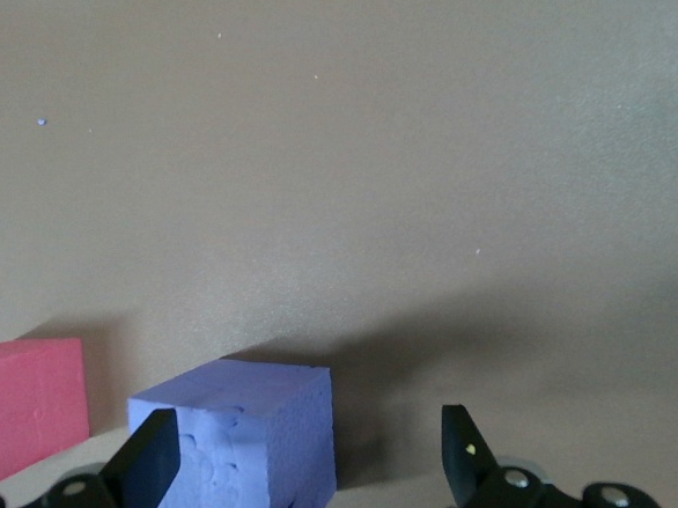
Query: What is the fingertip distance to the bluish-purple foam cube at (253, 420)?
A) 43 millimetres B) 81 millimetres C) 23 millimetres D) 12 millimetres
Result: C)
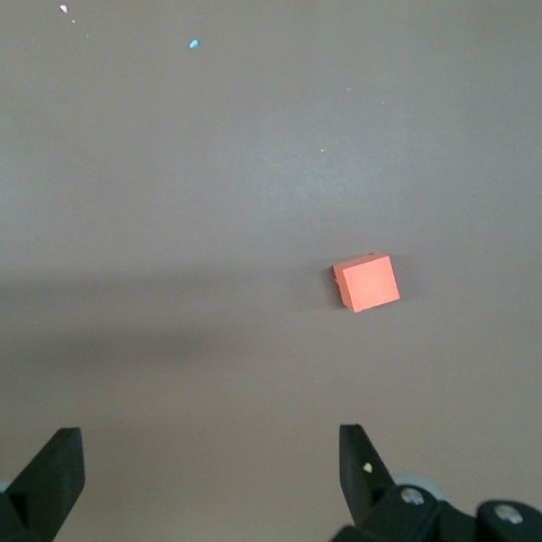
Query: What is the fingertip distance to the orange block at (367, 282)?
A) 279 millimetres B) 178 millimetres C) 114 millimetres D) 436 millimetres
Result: D)
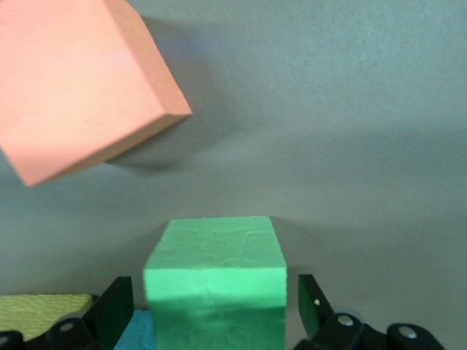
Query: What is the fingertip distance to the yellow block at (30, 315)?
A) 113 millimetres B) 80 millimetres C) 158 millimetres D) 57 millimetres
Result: A)
